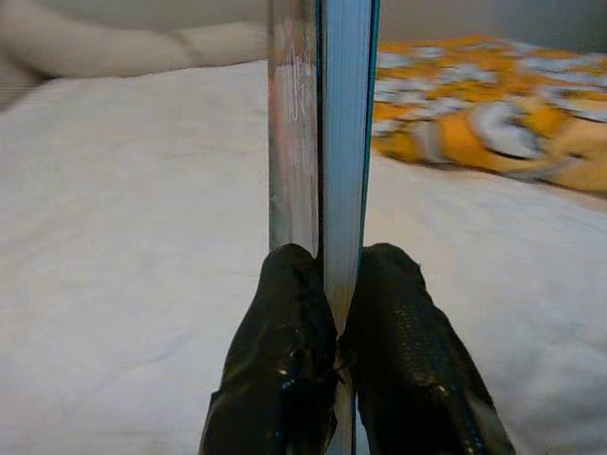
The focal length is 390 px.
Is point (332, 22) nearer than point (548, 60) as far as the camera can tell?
Yes

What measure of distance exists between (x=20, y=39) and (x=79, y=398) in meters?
1.080

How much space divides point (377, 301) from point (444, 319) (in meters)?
0.012

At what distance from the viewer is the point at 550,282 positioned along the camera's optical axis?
39.8 cm

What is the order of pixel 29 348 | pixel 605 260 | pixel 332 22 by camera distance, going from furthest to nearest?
pixel 605 260, pixel 29 348, pixel 332 22

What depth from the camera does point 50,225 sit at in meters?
0.502

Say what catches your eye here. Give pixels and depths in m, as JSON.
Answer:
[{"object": "book", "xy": [322, 124], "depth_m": 0.072}]

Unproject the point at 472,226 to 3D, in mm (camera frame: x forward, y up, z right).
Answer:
(466, -3, 207)

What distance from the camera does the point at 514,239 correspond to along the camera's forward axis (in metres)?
0.445

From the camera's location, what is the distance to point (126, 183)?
0.590 m

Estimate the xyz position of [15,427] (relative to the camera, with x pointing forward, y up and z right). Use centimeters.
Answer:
(29.8, -15.7, -22.0)

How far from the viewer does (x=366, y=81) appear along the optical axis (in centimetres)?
7.0

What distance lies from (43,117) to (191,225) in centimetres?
61.8

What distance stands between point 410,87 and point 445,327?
90.0 centimetres

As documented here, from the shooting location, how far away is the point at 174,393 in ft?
1.037

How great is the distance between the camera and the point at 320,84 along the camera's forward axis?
77 mm

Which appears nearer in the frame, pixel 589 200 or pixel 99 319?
pixel 99 319

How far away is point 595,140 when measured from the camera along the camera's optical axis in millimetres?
501
